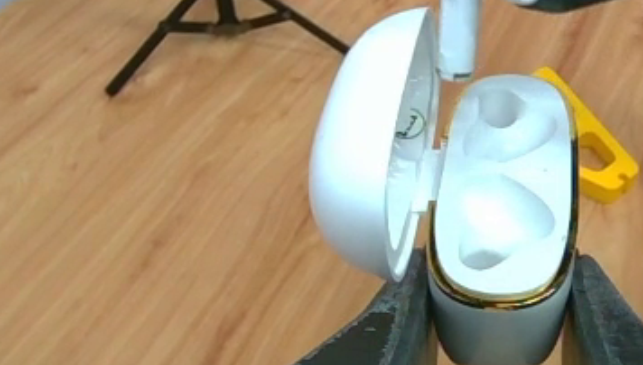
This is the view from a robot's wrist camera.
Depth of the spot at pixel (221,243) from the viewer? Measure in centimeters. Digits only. 53
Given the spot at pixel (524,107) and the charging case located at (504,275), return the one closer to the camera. charging case located at (504,275)
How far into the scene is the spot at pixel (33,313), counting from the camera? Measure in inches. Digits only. 20
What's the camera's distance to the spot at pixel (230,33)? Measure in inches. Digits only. 27
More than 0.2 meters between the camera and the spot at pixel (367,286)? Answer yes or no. yes
